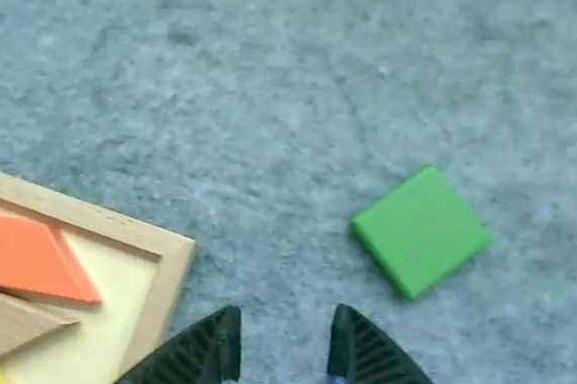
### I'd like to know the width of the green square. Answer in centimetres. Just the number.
3.6

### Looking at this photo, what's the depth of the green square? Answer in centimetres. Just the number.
16.0

